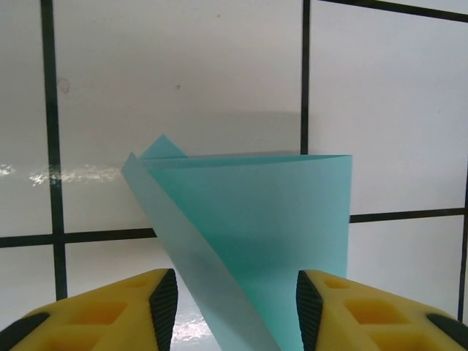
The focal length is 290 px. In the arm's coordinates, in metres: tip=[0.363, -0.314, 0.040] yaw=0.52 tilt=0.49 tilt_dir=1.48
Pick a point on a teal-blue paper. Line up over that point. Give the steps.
Teal-blue paper: at (262, 219)
Spot straight below the gripper: (215, 253)
Offset right in the image ≈ 0.020 m
Offset up in the image ≈ 0.014 m
Image right, in the arm's axes = (cos(yaw), sin(yaw)) = (cos(0.52), sin(0.52)) = (0.868, 0.497)
Image up, in the arm's axes = (-sin(yaw), cos(yaw)) = (-0.497, 0.868)
Move = offset right × image right + offset up × image up = 0.020 × (0.868, 0.497) + 0.014 × (-0.497, 0.868) = (0.010, 0.022) m
New position = tip + move = (0.363, -0.314) + (0.010, 0.022) = (0.373, -0.292) m
Distance to move = √(0.010² + 0.022²) = 0.024 m
Lined up already (within 0.02 m)? 0.024 ≥ 0.02, so no
